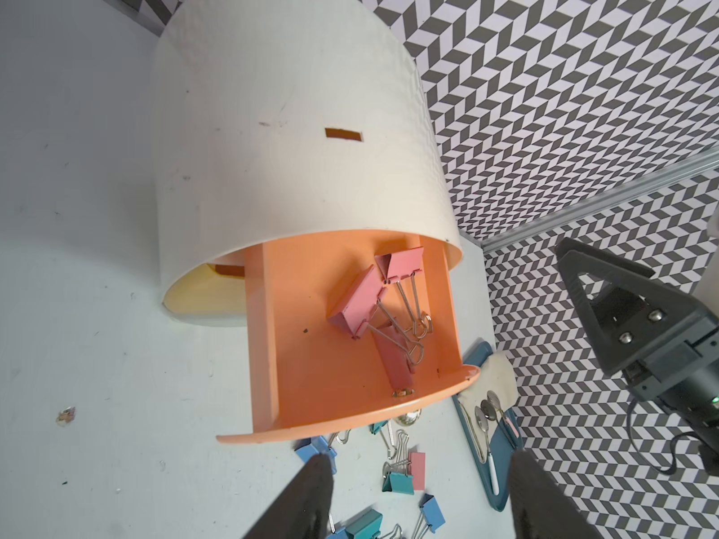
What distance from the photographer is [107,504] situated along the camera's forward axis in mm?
259

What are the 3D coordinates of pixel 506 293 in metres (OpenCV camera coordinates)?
(0.446, 0.070, 0.850)

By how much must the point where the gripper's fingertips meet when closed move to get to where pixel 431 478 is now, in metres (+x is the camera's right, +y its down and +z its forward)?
(0.112, 0.288, 0.407)

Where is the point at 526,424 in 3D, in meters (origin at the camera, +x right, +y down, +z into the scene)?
(0.458, 0.400, 0.750)

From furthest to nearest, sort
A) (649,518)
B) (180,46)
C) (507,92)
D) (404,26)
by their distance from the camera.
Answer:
(649,518)
(507,92)
(404,26)
(180,46)

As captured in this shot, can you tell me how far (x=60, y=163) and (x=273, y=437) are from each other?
0.304 metres

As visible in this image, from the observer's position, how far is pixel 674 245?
59.2 cm

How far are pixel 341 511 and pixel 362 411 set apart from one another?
1.025 feet

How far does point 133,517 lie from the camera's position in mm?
265

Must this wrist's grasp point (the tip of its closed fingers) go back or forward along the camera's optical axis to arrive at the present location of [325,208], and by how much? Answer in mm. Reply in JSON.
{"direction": "forward", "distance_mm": 83}

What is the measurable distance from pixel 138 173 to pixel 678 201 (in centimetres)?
98.5

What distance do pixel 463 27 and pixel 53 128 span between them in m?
0.441

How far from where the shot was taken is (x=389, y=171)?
7.88 inches

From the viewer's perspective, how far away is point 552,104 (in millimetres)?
489

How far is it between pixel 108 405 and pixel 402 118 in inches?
12.66

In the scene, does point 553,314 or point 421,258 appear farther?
point 553,314

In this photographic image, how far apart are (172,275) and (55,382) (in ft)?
0.492

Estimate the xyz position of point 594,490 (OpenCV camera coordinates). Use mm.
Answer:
(558, 494, 616)

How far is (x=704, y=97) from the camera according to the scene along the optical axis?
45.7 cm

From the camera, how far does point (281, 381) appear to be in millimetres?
187

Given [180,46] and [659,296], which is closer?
[659,296]

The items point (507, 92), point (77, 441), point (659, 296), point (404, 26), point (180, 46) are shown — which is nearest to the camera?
point (659, 296)

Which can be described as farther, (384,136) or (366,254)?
(366,254)

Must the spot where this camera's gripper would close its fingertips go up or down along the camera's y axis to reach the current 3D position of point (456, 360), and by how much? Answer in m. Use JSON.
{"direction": "down", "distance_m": 0.030}

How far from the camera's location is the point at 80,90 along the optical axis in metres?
0.330

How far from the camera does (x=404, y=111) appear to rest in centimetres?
23.1

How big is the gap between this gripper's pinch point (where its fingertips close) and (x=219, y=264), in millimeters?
148
